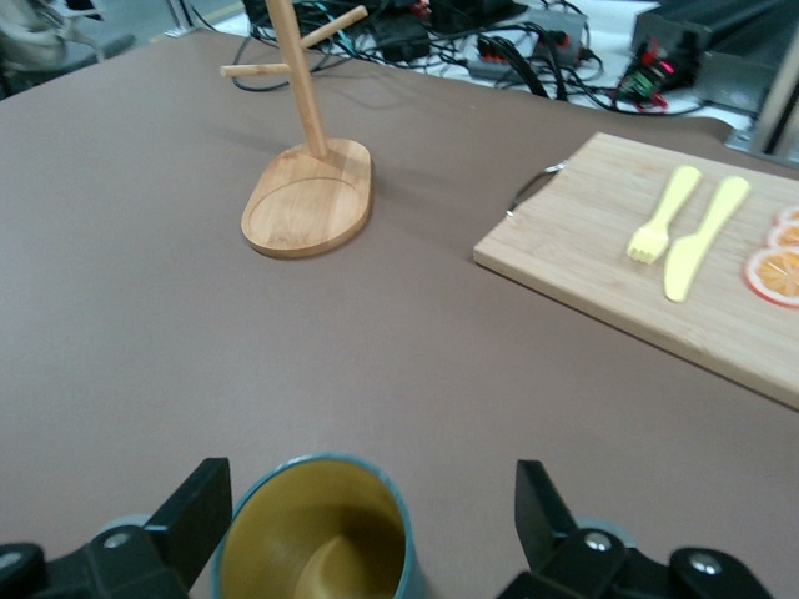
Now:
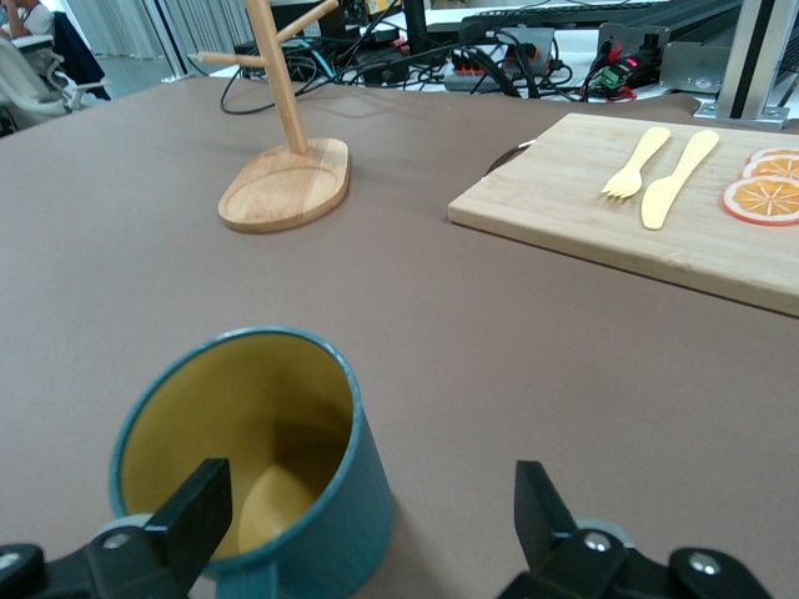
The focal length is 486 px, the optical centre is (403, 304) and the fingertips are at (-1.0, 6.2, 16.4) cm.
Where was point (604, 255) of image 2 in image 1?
[626, 324]
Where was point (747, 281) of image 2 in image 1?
[759, 374]
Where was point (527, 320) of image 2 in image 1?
[547, 391]
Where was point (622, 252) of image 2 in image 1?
[643, 326]
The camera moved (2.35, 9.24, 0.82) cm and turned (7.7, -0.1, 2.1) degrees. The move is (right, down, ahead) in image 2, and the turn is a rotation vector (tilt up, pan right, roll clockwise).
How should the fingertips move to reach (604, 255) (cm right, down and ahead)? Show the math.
Match in image 1: (626, 324)
Lens distortion: small
Without the rotation = (626, 324) rotated by (-7.7, 0.1, -2.1) degrees = (632, 382)
Parallax in y = 382 − 255 = 127 px
Pixels from centre = 382 − 304 = 78 px
Depth = (focal length × move down − pixels from centre × move ahead) ÷ parallax = (486 × 9.24 − 78 × 0.82) ÷ 127 = (4490.64 − 63.96) ÷ 127 = 4426.68 ÷ 127 = 34.9 cm
Right of the camera ≈ 14.6 cm
Down from the camera ≈ -3.6 cm
Offset = (right, down, depth) − fingertips = (14.6, -3.6, 34.9) − (-1.0, 6.2, 16.4) = (15.6, -9.8, 18.5) cm
Would the fingertips close on that exact spot? no
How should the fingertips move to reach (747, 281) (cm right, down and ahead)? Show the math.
Match in image 1: (759, 374)
Lens distortion: small
Without the rotation = (759, 374) rotated by (-7.7, 0.1, -2.1) degrees = (774, 429)
Parallax in y = 429 − 281 = 148 px
Pixels from centre = 429 − 304 = 125 px
Depth = (focal length × move down − pixels from centre × move ahead) ÷ parallax = (486 × 9.24 − 125 × 0.82) ÷ 148 = (4490.64 − 102.5) ÷ 148 = 4388.14 ÷ 148 = 29.6 cm
Right of the camera ≈ 21.2 cm
Down from the camera ≈ -1.4 cm
Offset = (right, down, depth) − fingertips = (21.2, -1.4, 29.6) − (-1.0, 6.2, 16.4) = (22.2, -7.6, 13.2) cm
Would the fingertips close on that exact spot? no
